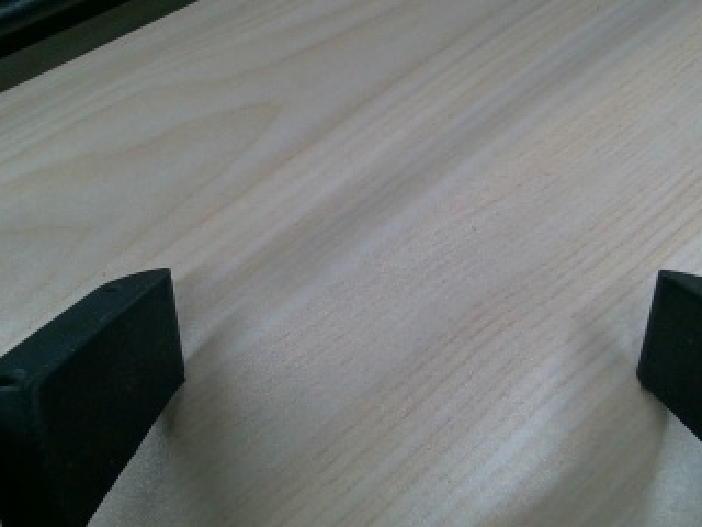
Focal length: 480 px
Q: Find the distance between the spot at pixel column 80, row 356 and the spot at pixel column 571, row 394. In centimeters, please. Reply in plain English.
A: The segment joining the spot at pixel column 80, row 356 and the spot at pixel column 571, row 394 has a length of 12.3 cm.
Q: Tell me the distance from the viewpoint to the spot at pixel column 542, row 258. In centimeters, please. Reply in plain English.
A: From where the picture was taken, the spot at pixel column 542, row 258 is about 15.6 cm away.
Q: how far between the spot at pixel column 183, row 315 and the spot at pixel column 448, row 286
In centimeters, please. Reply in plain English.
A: The distance of the spot at pixel column 183, row 315 from the spot at pixel column 448, row 286 is about 8.2 cm.
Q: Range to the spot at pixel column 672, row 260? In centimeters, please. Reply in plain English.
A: Relative to the camera, the spot at pixel column 672, row 260 sits at a depth of 15.3 cm.
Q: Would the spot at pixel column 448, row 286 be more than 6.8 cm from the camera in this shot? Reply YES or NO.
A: YES
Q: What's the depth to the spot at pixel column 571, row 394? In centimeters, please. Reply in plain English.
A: In this image, the depth of the spot at pixel column 571, row 394 is roughly 13.4 cm.
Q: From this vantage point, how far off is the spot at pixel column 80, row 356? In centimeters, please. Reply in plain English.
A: Along the camera's viewing axis, the spot at pixel column 80, row 356 is 7.0 cm out.
